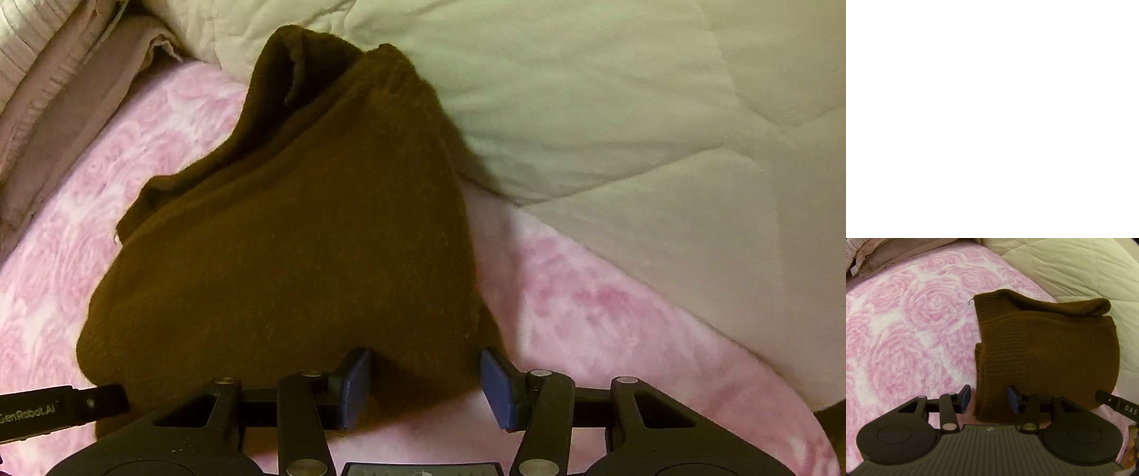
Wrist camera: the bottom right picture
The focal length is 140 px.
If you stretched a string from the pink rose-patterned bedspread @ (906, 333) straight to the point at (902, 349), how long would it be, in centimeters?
Approximately 2.9 cm
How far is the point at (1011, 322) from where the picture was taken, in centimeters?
Approximately 18.9 cm
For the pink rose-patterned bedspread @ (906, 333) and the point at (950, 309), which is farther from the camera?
The point at (950, 309)
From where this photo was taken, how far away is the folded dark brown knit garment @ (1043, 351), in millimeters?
Approximately 173 mm
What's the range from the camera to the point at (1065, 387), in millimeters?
Approximately 164 mm
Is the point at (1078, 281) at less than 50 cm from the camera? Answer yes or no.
Yes
